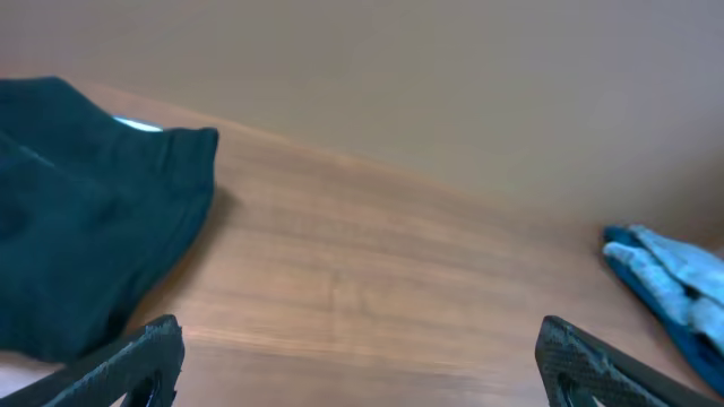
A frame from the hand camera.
### Say which is more distant from the camera: the point at <140, 18> or the point at <408, 319>.
the point at <140, 18>

### depth of the point at <379, 221>
Answer in centimetres.
roughly 50.6 centimeters

### How distant is the point at <379, 221> from the point at <140, 18>? Answer in centimetres.
roughly 41.1 centimeters

